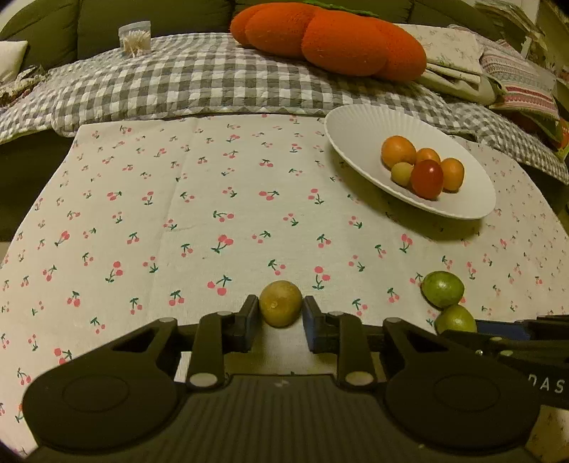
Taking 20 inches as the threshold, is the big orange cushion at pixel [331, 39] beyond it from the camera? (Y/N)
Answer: N
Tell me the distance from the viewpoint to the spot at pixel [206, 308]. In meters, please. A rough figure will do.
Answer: 0.16 meters
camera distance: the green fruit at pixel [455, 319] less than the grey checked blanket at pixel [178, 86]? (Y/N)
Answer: Y
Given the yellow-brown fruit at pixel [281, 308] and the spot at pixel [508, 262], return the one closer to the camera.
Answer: the yellow-brown fruit at pixel [281, 308]
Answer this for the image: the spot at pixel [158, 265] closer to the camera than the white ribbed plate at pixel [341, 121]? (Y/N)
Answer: Y
